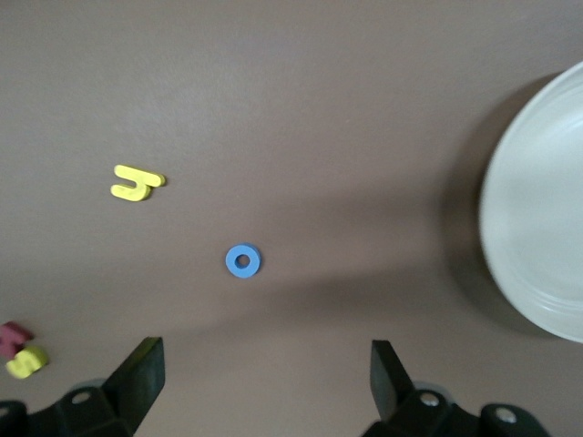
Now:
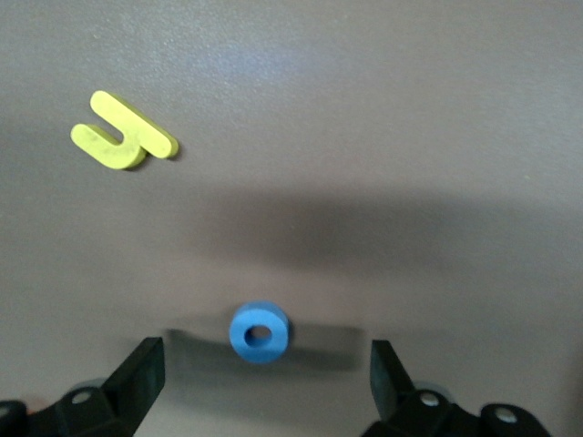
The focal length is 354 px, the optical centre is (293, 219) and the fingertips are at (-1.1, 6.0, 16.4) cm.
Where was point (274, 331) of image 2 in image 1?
[248, 256]
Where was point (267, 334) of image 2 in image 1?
[247, 260]
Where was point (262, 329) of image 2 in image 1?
[243, 258]
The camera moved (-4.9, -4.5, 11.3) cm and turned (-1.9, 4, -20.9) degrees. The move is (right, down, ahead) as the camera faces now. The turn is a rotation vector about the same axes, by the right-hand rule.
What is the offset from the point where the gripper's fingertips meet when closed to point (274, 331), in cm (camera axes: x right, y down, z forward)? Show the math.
Match in image 1: (248, 256)
Lens distortion: small
Corrected for the turn = (248, 256) rotated by (1.9, -4, 20.9) degrees = (215, 222)
Parallax in y = 222 - 331 = -109 px
Pixels from centre = 222 - 219 = 3 px
Depth = (focal length · move down - pixels from centre · move ahead) / parallax = (354 · (-4.5) - 3 · 11.3) / (-109) = (-1593 - 33.9) / (-109) = -1626.9 / (-109) = 14.9 cm
Right of the camera = (x - centre x) · depth / focal length = (274 - 293) · 14.9 / 354 = -0.8 cm
Down from the camera = (y - centre y) · depth / focal length = (331 - 219) · 14.9 / 354 = 4.7 cm
Offset = (right, down, depth) - fingertips = (-0.8, 4.7, 14.9) - (-1.1, 6.0, 16.4) = (0.3, -1.3, -1.5) cm
Between the fingers? maybe
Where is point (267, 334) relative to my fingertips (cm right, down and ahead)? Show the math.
Match in image 1: (247, 260)
Lens distortion: small
Corrected for the turn = (247, 260) rotated by (1.9, -4, 20.9) degrees = (213, 225)
Parallax in y = 225 - 334 = -109 px
Pixels from centre = 225 - 219 = 6 px
Depth = (focal length · move down - pixels from centre · move ahead) / parallax = (354 · (-4.5) - 6 · 11.3) / (-109) = (-1593 - 67.8) / (-109) = -1660.8 / (-109) = 15.2 cm
Right of the camera = (x - centre x) · depth / focal length = (267 - 293) · 15.2 / 354 = -1.1 cm
Down from the camera = (y - centre y) · depth / focal length = (334 - 219) · 15.2 / 354 = 4.9 cm
Offset = (right, down, depth) - fingertips = (-1.1, 4.9, 15.2) - (-1.1, 6.0, 16.4) = (0.0, -1.1, -1.2) cm
Between the fingers? maybe
